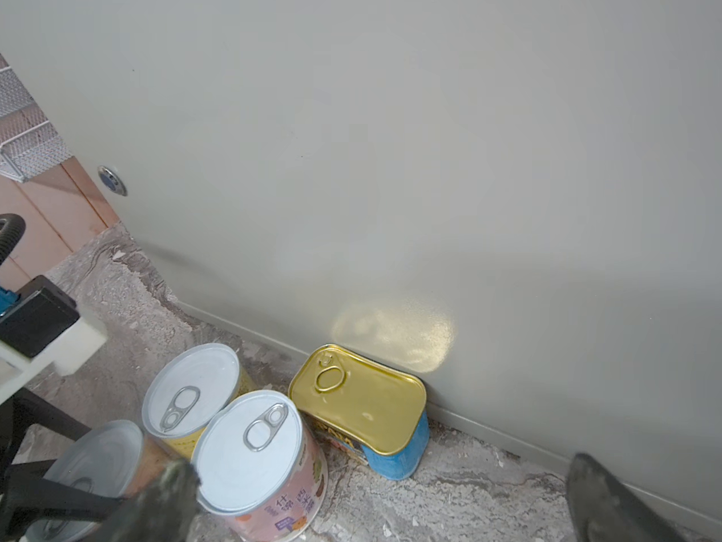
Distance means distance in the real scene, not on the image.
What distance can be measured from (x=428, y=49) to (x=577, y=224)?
0.079 meters

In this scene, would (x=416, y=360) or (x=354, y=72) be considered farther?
(x=416, y=360)

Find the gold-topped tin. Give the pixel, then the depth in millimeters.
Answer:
(360, 397), 276 millimeters

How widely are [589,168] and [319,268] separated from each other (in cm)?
16.6

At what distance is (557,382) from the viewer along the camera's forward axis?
20.0 centimetres

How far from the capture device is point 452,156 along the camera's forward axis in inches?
5.75

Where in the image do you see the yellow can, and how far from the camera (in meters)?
[194, 392], 0.299 meters

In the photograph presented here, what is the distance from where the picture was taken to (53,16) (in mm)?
222

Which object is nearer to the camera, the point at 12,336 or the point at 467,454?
the point at 12,336

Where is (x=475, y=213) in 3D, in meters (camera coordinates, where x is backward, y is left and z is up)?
(-0.157, -0.048, 0.023)

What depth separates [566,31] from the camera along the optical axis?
0.102 m

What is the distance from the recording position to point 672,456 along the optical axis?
190mm

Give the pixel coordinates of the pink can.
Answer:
(253,444)

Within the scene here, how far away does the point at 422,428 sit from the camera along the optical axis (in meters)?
0.265

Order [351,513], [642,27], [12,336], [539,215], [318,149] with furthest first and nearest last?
[351,513] → [12,336] → [318,149] → [539,215] → [642,27]

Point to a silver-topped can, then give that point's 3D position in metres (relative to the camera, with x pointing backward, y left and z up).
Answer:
(96,460), at (-0.273, 0.179, -0.121)

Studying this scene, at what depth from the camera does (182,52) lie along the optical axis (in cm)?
18.7

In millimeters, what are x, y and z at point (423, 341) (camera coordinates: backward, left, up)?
(-242, -39, -41)

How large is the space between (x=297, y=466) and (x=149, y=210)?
0.230m

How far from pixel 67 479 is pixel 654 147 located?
1.188ft

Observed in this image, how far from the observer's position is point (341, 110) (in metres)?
0.160
